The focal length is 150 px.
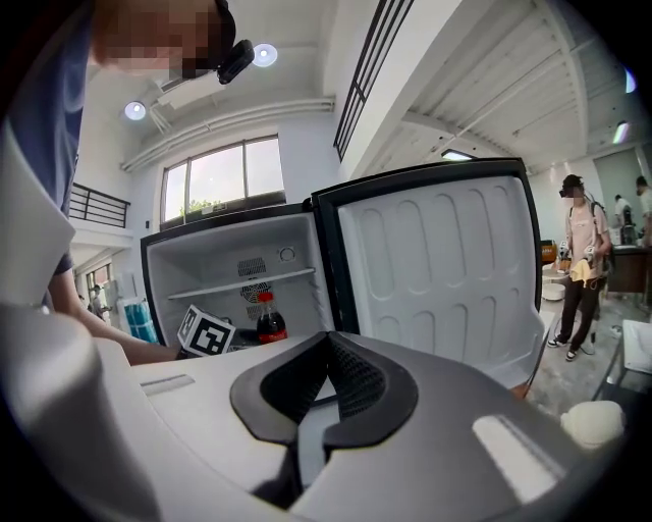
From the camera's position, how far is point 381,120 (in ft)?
4.26

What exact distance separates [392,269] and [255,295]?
40.6cm

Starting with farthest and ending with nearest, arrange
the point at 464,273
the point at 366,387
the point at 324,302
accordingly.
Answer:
the point at 324,302
the point at 464,273
the point at 366,387

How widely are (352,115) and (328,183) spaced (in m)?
1.48

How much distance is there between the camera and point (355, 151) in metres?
2.19

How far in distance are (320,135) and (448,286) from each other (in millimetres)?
4382

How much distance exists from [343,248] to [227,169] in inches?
179.90

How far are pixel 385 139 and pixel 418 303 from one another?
2.18 metres

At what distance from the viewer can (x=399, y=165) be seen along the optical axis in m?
2.70

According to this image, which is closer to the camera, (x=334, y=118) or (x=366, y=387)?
(x=366, y=387)

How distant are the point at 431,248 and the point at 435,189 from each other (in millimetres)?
94

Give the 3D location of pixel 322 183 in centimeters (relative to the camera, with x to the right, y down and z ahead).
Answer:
(-11.6, -168.8, 327.2)

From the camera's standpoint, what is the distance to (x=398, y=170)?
210mm

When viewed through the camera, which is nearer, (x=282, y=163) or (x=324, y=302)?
(x=324, y=302)

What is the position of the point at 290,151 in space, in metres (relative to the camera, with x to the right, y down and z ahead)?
(-0.873, -2.529, 3.184)

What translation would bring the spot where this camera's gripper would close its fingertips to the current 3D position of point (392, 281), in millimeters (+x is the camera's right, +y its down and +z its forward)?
(109, -15, 122)

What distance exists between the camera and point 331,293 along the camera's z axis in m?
0.27

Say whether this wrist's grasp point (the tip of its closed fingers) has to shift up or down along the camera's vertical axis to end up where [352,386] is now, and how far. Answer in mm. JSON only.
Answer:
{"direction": "down", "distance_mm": 24}

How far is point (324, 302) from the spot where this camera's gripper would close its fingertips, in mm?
201

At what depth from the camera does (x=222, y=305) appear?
0.43 metres

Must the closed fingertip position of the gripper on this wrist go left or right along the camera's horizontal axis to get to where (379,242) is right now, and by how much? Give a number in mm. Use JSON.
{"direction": "right", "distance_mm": 87}

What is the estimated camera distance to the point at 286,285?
47.5 centimetres

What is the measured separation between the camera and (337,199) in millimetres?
240

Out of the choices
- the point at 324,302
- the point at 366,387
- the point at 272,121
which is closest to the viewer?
the point at 366,387

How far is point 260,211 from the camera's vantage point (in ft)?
0.90

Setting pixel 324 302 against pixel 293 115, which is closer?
pixel 324 302

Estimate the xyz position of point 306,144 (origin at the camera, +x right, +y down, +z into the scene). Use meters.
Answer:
(-0.520, -2.754, 3.223)
